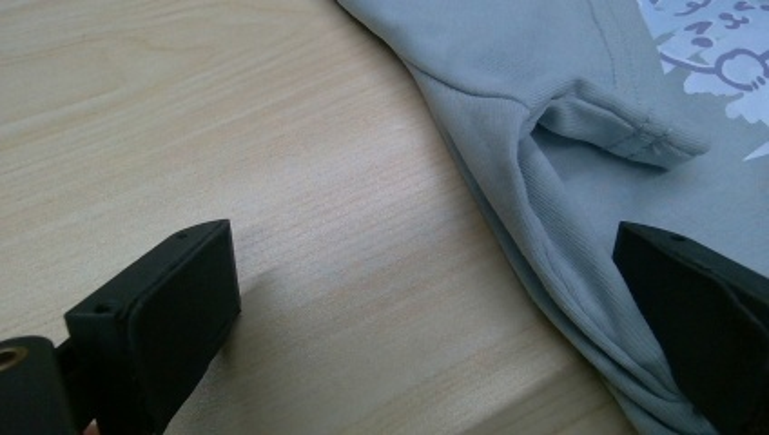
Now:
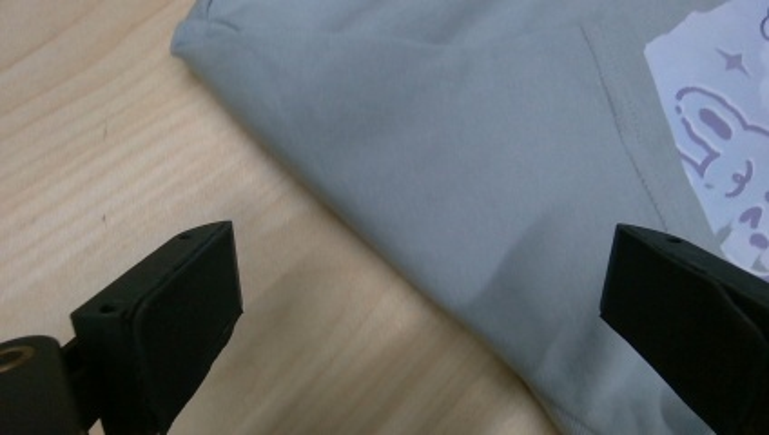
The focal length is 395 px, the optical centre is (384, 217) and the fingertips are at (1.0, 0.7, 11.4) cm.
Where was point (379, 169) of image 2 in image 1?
out of view
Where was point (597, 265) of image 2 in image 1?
[525, 7]
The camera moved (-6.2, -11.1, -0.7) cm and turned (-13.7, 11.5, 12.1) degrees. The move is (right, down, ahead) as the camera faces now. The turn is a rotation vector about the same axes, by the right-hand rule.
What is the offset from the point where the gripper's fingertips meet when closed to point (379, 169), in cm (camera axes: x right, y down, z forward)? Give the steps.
Same point in image 1: out of view, so can't triangulate
Depth ~ 12.9 cm
Right of the camera = (x - centre x) * depth / focal length = (379 - 384) * 12.9 / 395 = -0.2 cm
Down from the camera = (y - centre y) * depth / focal length = (169 - 217) * 12.9 / 395 = -1.6 cm
From the fingertips = (right, down, depth) - fingertips = (-0.2, -1.6, 12.9) - (1.0, 0.7, 11.4) = (-1.2, -2.3, 1.5) cm
Would closing now pinch that exact spot? no
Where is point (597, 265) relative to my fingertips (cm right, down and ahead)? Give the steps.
Same point in image 1: (525, 7)
Lens distortion: small
Without the rotation = (525, 7) rotated by (13.7, -11.5, -12.1) degrees = (395, -143)
Shift in y = -143 - 265 = -408 px
Pixels from centre = -143 - 217 = -360 px
Depth = (focal length * move down - pixels from centre * move ahead) / shift = (395 * (-11.1) - (-360) * (-0.7)) / (-408) = (-4384.5 - 252) / (-408) = -4636.5 / (-408) = 11.4 cm
Right of the camera = (x - centre x) * depth / focal length = (597 - 384) * 11.4 / 395 = 6.1 cm
Down from the camera = (y - centre y) * depth / focal length = (265 - 217) * 11.4 / 395 = 1.4 cm
From the fingertips = (right, down, depth) - fingertips = (6.1, 1.4, 11.4) - (1.0, 0.7, 11.4) = (5.1, 0.7, 0.0) cm
Would closing now pinch that exact spot? no
